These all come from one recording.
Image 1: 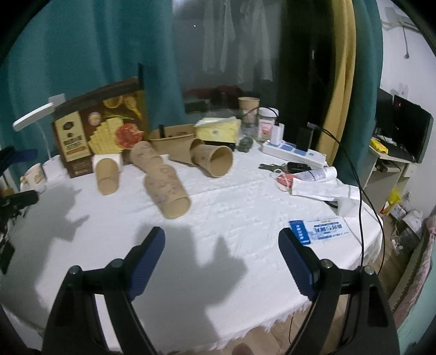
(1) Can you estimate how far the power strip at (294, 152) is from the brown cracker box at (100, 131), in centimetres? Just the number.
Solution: 56.3
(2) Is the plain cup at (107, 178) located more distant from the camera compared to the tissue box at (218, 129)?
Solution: No.
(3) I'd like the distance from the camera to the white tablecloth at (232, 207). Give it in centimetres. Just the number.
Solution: 31.3
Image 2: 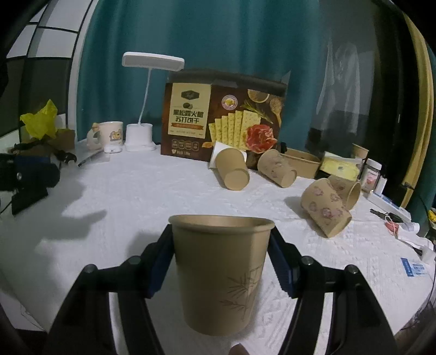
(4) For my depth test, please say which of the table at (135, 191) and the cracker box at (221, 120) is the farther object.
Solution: cracker box
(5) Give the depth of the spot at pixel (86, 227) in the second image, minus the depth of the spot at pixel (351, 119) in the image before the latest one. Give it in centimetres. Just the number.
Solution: -45.2
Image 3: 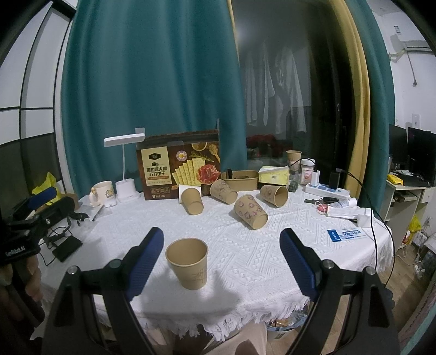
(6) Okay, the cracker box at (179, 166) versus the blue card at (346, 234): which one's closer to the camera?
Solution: blue card
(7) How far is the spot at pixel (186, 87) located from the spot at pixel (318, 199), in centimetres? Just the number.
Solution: 72.3
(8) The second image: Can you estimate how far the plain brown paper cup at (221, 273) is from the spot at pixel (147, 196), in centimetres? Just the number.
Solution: 23.5
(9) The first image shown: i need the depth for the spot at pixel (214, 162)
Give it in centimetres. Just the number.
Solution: 39.9
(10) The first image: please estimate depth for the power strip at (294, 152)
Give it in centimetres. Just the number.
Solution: 42.7
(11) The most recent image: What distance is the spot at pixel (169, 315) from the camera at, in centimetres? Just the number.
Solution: 21.1
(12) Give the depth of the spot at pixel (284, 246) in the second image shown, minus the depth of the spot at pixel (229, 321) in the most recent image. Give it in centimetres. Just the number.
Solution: -14.3
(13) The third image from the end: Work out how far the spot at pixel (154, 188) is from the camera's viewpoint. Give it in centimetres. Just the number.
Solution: 28.0
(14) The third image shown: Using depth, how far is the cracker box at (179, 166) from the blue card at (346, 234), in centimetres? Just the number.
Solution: 61.2
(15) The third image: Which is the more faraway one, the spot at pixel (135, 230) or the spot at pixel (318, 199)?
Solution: spot at pixel (318, 199)
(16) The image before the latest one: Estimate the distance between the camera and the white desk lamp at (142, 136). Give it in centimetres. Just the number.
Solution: 48.9
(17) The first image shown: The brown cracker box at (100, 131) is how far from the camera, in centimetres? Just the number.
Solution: 38.3
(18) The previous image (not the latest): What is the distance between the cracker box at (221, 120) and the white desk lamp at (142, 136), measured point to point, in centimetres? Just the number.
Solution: 26.7
